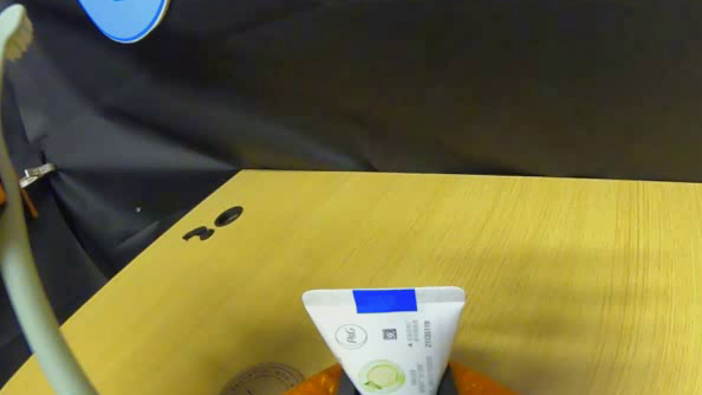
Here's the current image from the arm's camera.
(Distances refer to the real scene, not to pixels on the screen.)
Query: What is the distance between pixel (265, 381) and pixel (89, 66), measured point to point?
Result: 0.711m
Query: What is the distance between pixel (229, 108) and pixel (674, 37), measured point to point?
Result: 0.530m
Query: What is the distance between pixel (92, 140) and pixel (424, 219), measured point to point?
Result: 0.770m
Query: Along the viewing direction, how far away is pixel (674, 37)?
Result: 0.164m
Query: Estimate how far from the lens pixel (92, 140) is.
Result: 0.718m
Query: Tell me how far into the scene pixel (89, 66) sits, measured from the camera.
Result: 0.579m
